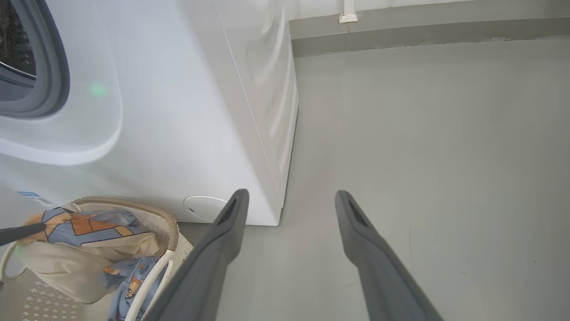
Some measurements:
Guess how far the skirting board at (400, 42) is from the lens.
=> 77.8 centimeters
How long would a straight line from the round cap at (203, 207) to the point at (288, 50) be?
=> 38.3 centimeters
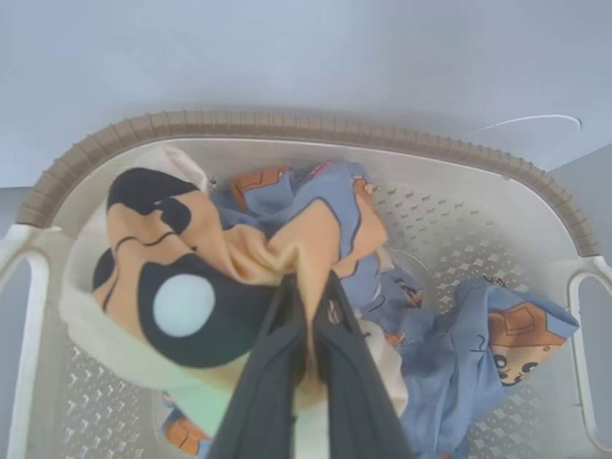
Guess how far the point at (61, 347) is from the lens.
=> 15.9 centimeters
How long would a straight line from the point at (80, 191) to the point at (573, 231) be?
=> 24.0 centimeters
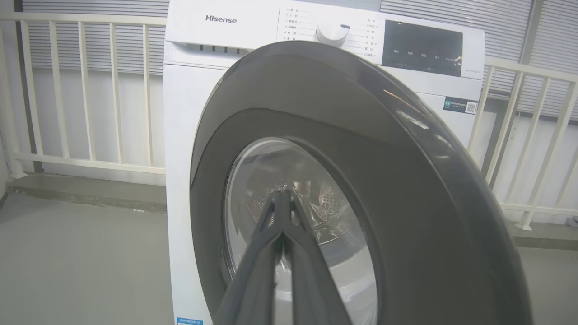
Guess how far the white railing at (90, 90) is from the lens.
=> 113.8 centimeters
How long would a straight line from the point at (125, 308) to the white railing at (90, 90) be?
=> 108.0 centimeters
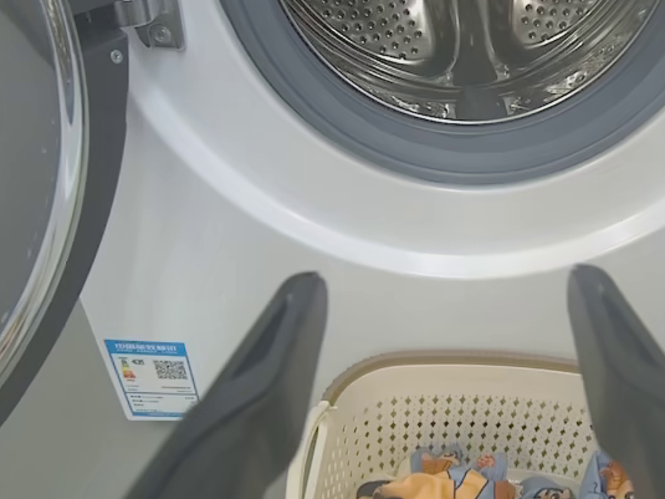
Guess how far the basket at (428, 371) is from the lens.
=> 53.1 centimeters
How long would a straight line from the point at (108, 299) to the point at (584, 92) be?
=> 38.7 centimeters
